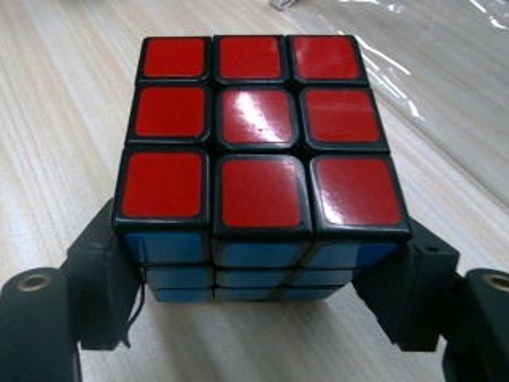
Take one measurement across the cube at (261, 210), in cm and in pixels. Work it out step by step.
Actual size ≈ 1.8 cm
Edges: (215, 210), (309, 210)
Size in pixels = 309 - 215 = 94 px
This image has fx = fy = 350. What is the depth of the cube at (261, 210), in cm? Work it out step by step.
Depth = focal length · actual size / size in pixels = 350 · 1.8 / 94 = 6.7 cm
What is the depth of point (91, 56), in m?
0.177
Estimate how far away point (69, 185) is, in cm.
13.9
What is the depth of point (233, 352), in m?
0.108
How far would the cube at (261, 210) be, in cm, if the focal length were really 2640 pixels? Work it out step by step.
Depth = focal length · actual size / size in pixels = 2640 · 1.8 / 94 = 50.6 cm
